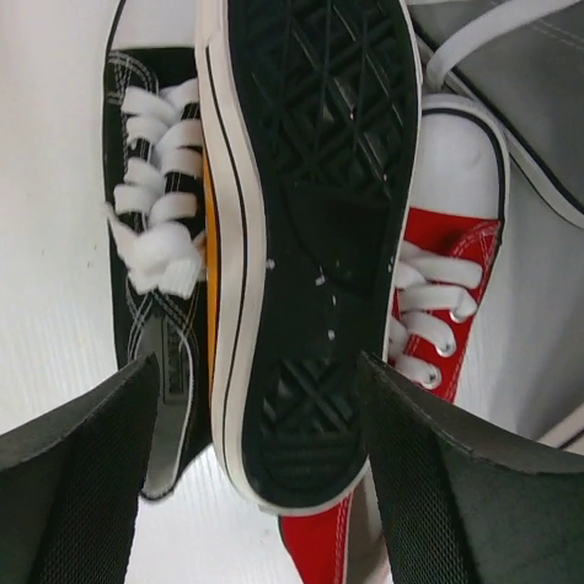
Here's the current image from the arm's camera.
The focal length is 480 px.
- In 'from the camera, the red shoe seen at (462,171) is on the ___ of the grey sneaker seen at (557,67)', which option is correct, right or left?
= left
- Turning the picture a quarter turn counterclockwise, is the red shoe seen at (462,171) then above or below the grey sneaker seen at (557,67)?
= below
